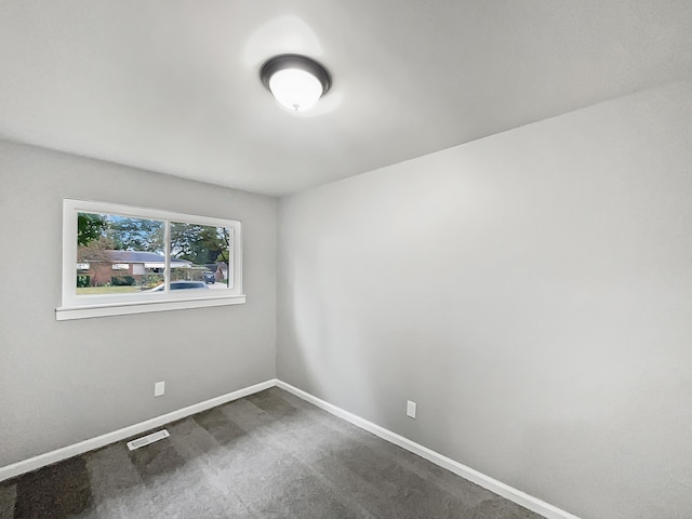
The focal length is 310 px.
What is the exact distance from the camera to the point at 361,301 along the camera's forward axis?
9.20 feet

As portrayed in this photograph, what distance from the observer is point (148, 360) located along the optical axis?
2713mm

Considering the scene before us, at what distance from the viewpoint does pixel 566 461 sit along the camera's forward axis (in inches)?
67.6

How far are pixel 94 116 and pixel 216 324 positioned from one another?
81.8 inches

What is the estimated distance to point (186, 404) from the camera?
2.96 metres

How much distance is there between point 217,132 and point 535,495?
9.70ft

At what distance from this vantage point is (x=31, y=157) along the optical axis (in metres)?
2.16

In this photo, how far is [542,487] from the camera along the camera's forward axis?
5.88 feet

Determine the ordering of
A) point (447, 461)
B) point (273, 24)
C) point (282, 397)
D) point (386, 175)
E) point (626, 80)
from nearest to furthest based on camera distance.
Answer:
point (273, 24), point (626, 80), point (447, 461), point (386, 175), point (282, 397)

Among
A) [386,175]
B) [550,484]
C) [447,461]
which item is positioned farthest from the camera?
[386,175]

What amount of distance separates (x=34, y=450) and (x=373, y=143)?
3.22 m

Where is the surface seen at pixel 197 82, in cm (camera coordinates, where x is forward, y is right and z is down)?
(145, -70, -83)

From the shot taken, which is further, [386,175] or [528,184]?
[386,175]

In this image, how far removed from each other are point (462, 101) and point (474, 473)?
2330 mm

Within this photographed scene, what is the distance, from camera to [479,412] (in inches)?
81.1

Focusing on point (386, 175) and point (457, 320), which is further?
point (386, 175)

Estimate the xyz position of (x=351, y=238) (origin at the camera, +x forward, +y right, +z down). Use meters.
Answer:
(2.89, 0.06, -0.20)

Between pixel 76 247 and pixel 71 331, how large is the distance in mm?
645

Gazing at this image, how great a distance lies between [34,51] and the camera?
4.06 feet

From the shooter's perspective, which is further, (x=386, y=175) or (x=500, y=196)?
(x=386, y=175)

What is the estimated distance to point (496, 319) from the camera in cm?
200

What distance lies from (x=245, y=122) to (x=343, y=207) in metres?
1.31

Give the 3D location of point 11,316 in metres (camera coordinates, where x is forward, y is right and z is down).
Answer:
(2.10, -2.29, 0.39)
